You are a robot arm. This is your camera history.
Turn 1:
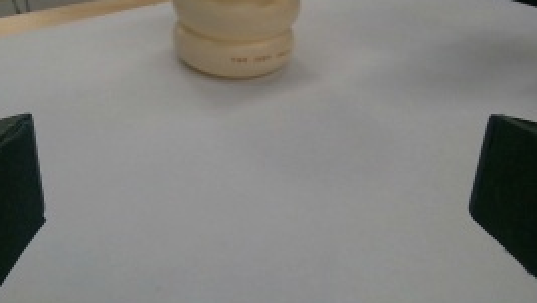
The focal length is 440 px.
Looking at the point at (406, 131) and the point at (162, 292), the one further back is the point at (406, 131).
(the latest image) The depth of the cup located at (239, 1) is 30.9 cm.
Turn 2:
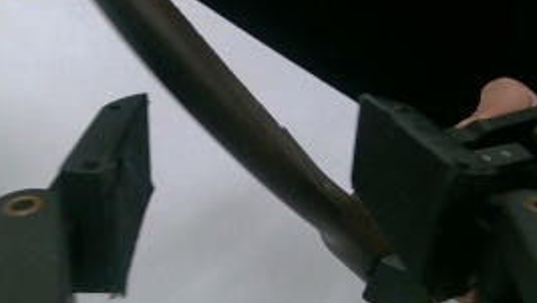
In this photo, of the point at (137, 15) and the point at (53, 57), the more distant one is the point at (53, 57).
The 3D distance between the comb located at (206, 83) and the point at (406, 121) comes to 4.2 cm.
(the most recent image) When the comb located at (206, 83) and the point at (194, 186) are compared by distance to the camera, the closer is the comb located at (206, 83).
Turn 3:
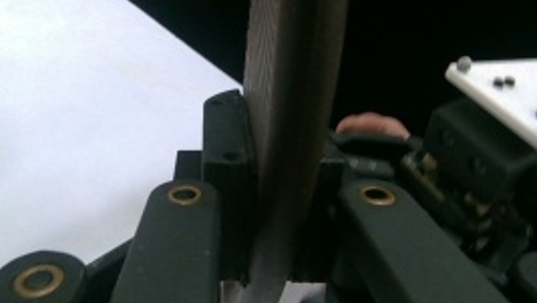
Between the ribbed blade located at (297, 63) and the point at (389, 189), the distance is 3.2 cm.
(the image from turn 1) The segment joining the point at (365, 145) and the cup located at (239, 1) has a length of 13.4 cm.
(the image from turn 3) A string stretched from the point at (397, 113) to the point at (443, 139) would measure 96.9 cm.
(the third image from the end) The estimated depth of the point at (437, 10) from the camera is 52.6 cm.
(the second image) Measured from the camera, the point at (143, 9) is 7.5 cm away.
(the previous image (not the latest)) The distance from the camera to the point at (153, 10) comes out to 7.4 cm.
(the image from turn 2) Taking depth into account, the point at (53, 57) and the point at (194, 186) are 16.4 cm apart.
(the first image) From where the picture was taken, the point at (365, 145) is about 30.0 cm away.
